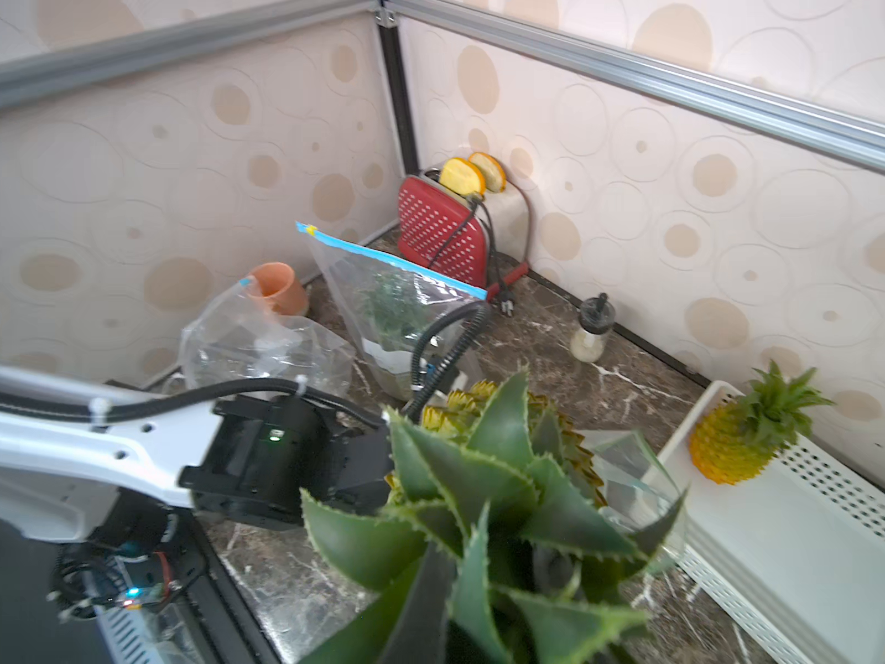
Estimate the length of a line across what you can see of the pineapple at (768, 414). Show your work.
True size: about 20.9 cm
Edge pixels: (704, 475), (816, 370)
Apparent size = sqrt((816 - 704)^2 + (475 - 370)^2) = 154 px
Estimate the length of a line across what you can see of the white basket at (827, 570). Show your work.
True size: about 26.2 cm
Edge pixels: (753, 636), (864, 480)
Apparent size = sqrt((864 - 753)^2 + (636 - 480)^2) = 191 px
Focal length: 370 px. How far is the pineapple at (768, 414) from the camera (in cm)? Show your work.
Distance = focal length * true size / apparent size = 370 * 20.9 / 154 = 50.2 cm
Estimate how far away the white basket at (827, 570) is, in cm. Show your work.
Distance = focal length * true size / apparent size = 370 * 26.2 / 191 = 50.8 cm
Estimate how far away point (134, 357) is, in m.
0.691
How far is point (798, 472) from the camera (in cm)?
58.2
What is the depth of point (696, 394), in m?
0.691
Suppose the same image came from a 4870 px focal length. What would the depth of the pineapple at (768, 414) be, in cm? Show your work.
Distance = focal length * true size / apparent size = 4870 * 20.9 / 154 = 660.9 cm
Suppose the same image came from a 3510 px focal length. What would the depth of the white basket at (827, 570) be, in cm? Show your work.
Distance = focal length * true size / apparent size = 3510 * 26.2 / 191 = 481.5 cm
